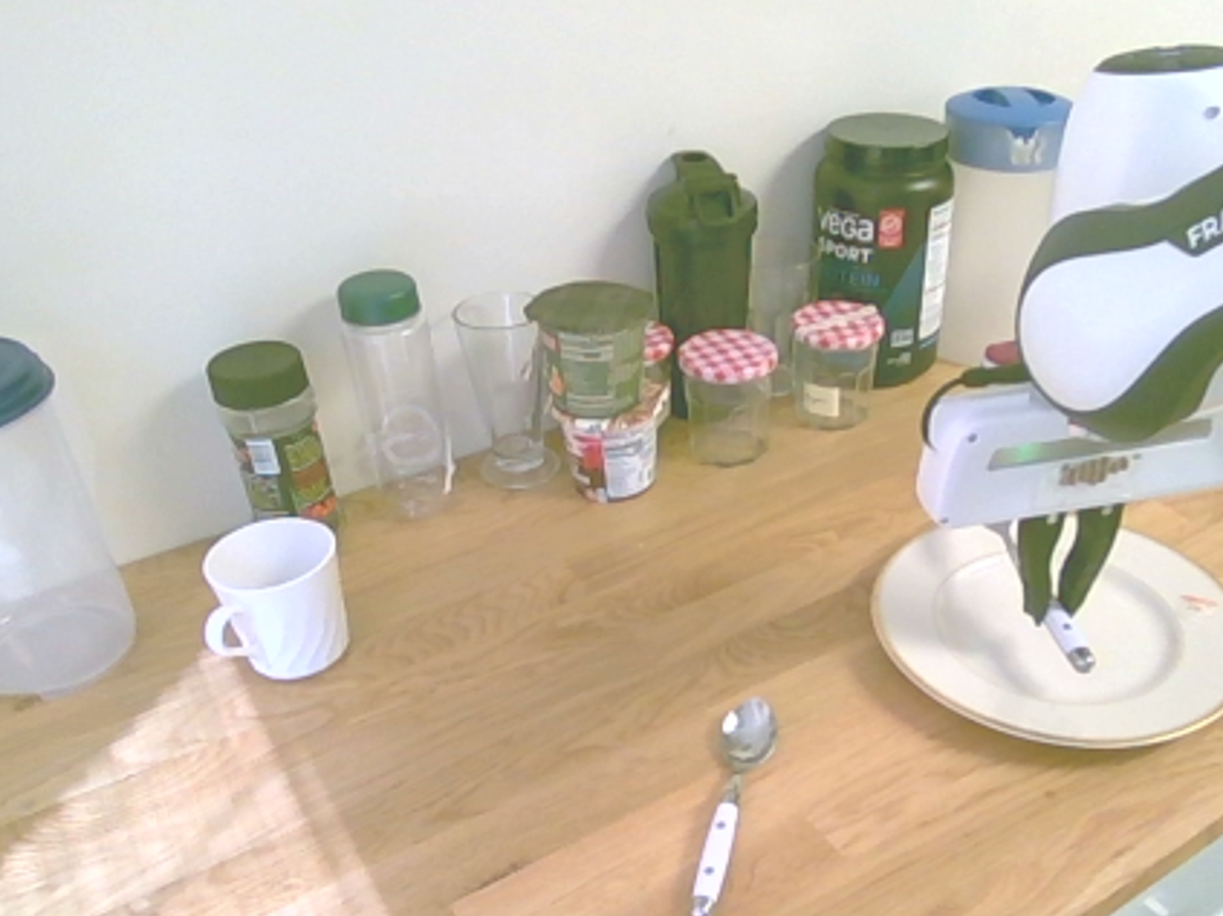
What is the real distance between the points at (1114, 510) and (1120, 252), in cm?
27.1
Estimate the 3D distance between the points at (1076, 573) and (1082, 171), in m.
0.263
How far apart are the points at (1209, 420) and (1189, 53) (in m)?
0.212
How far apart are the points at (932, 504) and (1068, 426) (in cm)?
8.6
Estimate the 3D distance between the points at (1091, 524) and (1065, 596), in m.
0.063
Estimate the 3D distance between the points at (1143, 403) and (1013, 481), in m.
0.190
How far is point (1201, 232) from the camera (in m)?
0.423
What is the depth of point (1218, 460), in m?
0.676
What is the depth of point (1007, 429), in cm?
63.2
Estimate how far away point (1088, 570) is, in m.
0.721
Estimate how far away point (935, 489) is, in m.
0.650
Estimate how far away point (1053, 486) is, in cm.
66.4
